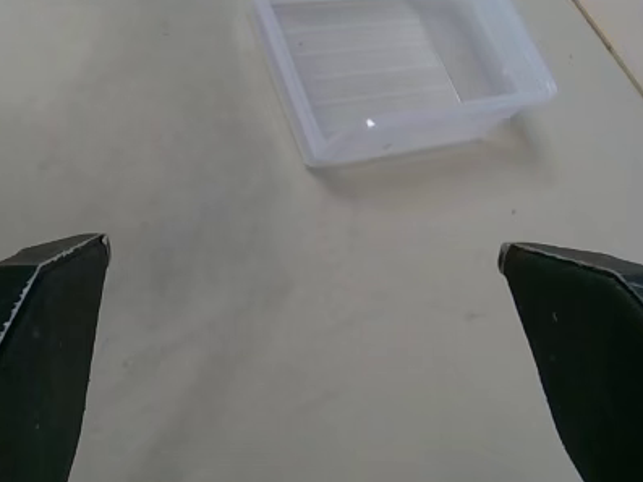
- the spot at (266, 314) vs the spot at (436, 49) farther: The spot at (436, 49).
- the spot at (436, 49)–the spot at (180, 144) distance: 143 millimetres.
- camera depth of the spot at (264, 130): 263 millimetres.
- viewer distance to the spot at (8, 139): 222 millimetres.
- the spot at (417, 154) vs the spot at (180, 144) farther: The spot at (417, 154).
